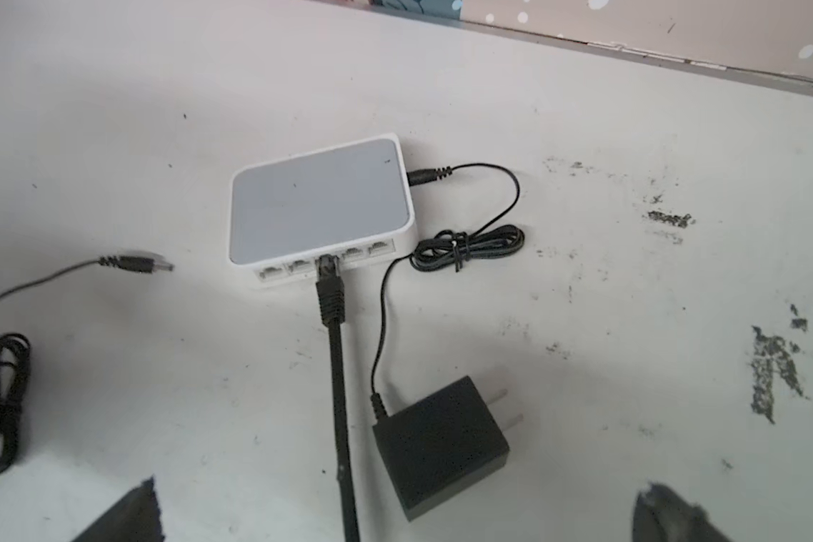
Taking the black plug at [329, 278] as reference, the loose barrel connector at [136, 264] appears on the left side in the photo.
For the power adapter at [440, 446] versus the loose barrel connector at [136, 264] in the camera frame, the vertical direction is down.
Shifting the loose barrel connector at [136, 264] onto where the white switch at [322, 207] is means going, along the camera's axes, 10 centimetres right, 3 centimetres up and 0 centimetres back.
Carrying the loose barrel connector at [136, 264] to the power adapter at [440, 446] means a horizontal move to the right in the frame.
